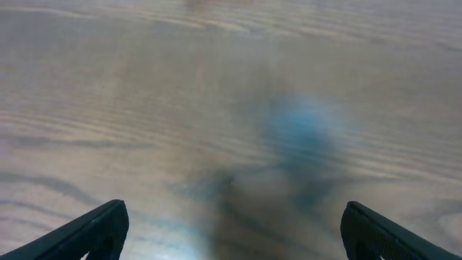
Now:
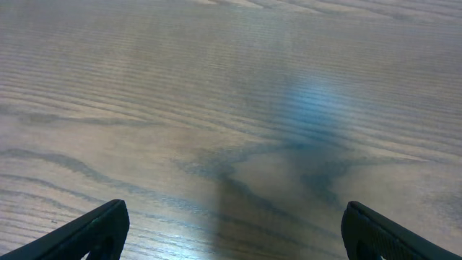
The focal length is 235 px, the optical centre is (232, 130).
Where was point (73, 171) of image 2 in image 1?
[63, 194]
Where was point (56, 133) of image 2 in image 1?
[46, 156]
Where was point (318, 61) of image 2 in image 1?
[302, 83]
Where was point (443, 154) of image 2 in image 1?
[419, 171]
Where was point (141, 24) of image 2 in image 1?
[132, 47]
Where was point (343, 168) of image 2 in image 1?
[326, 187]
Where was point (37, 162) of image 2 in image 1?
[25, 186]
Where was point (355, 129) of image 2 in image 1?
[337, 149]
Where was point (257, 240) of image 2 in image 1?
out of view
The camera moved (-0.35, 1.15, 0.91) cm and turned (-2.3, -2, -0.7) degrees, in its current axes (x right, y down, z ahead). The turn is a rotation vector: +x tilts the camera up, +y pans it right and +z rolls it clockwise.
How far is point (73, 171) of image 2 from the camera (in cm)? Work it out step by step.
Same point in image 1: (63, 194)
Lens distortion: small
With the camera's turn undone = (63, 194) rotated by (2.3, 2, 0.7) degrees = (76, 181)
Shift in y = 181 - 171 = 10 px
Pixels from centre = 181 - 130 = 51 px
Depth = (focal length * move down - pixels from centre * move ahead) / shift = (235 * 1.15 - 51 * 0.91) / 10 = (270.25 - 46.41) / 10 = 223.84 / 10 = 22.4 cm
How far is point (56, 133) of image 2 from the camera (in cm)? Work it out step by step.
Same point in image 1: (46, 156)
Lens distortion: small
With the camera's turn undone = (46, 156) rotated by (2.3, 2, 0.7) degrees = (59, 144)
Shift in y = 144 - 133 = 11 px
Pixels from centre = 144 - 130 = 14 px
Depth = (focal length * move down - pixels from centre * move ahead) / shift = (235 * 1.15 - 14 * 0.91) / 11 = (270.25 - 12.74) / 11 = 257.51 / 11 = 23.4 cm
